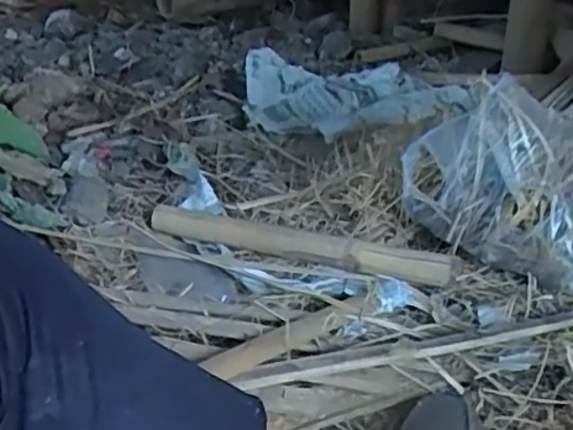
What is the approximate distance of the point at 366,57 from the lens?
5.690 feet

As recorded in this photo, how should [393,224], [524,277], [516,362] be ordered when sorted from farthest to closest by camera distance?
1. [393,224]
2. [524,277]
3. [516,362]

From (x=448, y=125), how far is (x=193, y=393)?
1.834ft

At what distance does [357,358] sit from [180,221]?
415 mm

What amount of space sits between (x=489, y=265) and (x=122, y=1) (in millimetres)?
1455

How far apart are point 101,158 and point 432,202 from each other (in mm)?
641

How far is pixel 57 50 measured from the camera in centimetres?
170.9

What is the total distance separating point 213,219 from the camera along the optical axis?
3.411 ft

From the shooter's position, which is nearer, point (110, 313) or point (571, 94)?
point (110, 313)

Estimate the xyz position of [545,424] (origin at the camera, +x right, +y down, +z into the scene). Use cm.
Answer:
(27.8, 22.5, 74.0)

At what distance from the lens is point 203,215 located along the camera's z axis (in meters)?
1.05

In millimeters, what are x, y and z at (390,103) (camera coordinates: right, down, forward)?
(216, -231, 1428)

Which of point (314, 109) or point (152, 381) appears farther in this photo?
point (314, 109)

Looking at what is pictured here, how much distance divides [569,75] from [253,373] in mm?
1057

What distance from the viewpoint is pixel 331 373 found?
724 mm

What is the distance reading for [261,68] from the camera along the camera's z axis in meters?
1.46

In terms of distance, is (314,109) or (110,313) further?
(314,109)

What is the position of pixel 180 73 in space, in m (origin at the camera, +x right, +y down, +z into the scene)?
(-0.247, -0.331, 1.625)

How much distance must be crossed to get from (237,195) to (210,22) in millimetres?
957

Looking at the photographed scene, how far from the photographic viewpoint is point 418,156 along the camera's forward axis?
3.127ft

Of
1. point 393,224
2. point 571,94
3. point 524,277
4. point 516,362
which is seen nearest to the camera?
point 516,362

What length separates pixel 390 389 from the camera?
0.74 metres

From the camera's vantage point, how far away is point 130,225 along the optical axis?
41.34 inches
